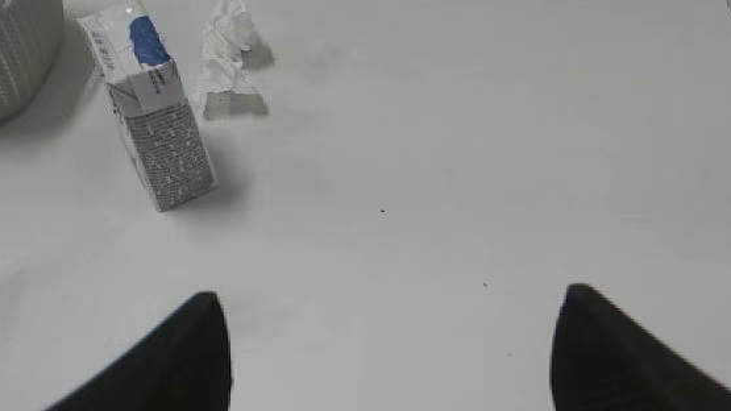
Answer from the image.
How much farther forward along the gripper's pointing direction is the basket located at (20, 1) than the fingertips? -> Roughly 332 mm.
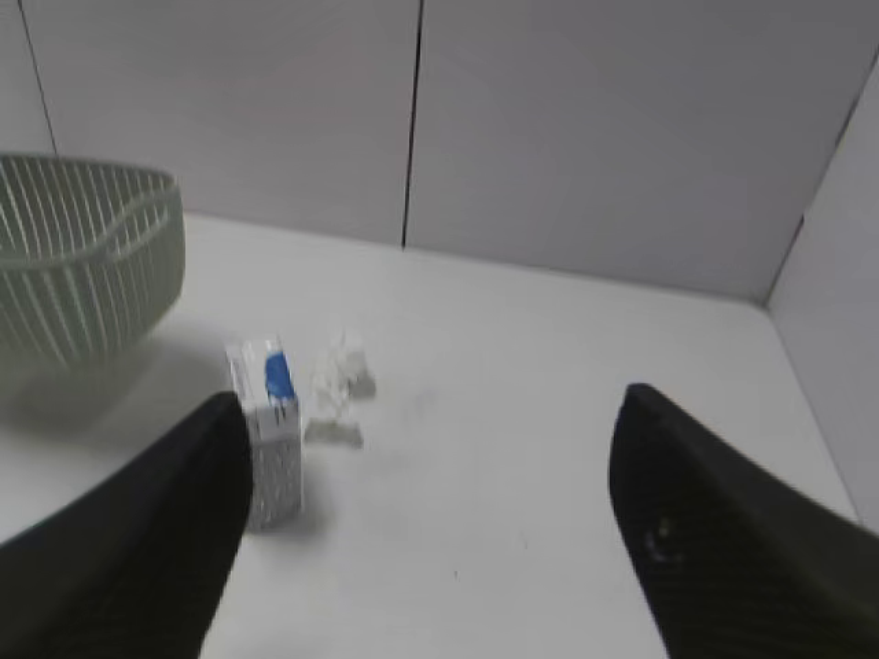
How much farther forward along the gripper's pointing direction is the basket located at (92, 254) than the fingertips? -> Roughly 301 mm.
